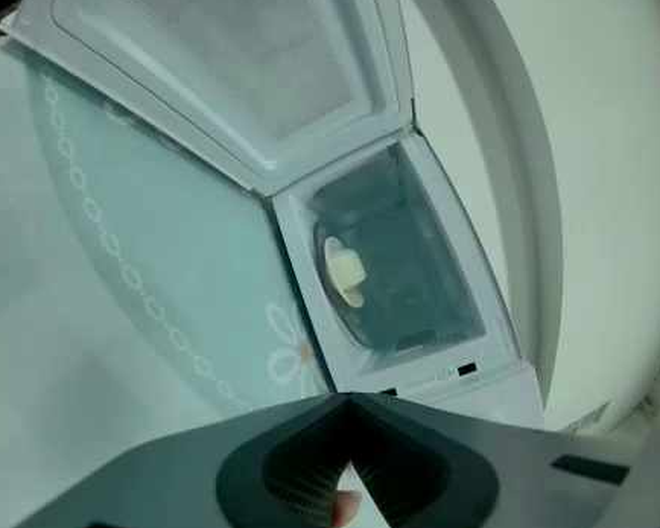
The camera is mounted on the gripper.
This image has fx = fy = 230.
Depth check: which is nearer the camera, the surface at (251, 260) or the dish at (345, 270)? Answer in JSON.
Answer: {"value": "surface at (251, 260)"}
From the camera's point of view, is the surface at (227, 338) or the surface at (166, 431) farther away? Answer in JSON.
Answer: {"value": "surface at (227, 338)"}
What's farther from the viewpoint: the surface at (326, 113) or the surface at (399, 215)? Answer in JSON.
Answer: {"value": "surface at (399, 215)"}
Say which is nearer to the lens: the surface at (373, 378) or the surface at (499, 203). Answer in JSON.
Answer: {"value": "surface at (373, 378)"}
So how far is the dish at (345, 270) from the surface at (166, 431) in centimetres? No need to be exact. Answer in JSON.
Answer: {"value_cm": 28}
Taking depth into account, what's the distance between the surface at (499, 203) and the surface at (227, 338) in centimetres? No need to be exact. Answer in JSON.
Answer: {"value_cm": 91}
